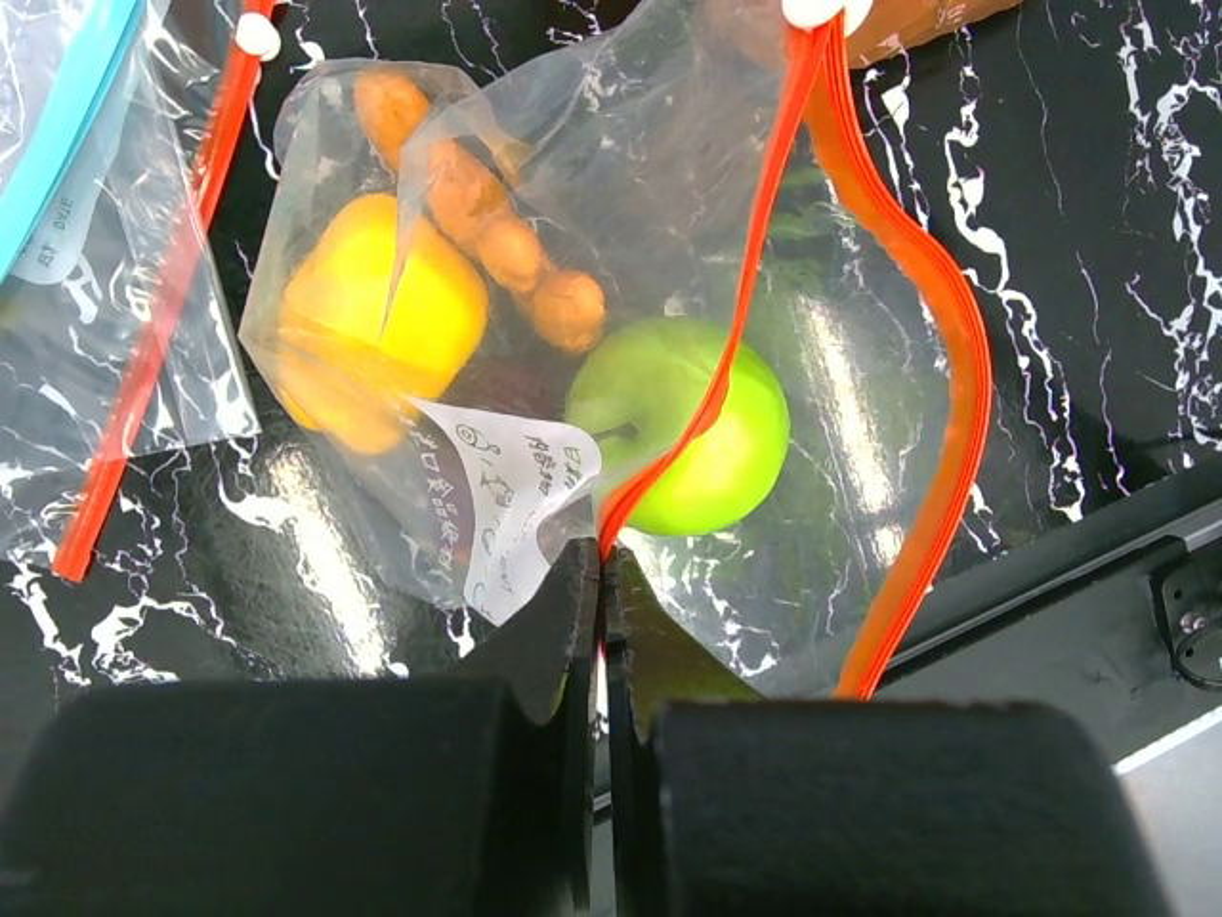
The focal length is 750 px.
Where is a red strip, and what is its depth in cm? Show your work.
Position in the image: (107, 463)
Edges: (69, 577), (249, 55)
Size in the image = sqrt((249 - 69)^2 + (577 - 55)^2) = 552 px
Real size: about 23.4 cm
Distance from the camera = focal length * real size / size in the image = 750 * 23.4 / 552 = 31.8 cm
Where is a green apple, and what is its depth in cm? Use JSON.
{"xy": [711, 491], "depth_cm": 25.4}
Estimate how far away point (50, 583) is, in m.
0.32
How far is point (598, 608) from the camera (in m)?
0.11
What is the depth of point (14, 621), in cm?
31.6
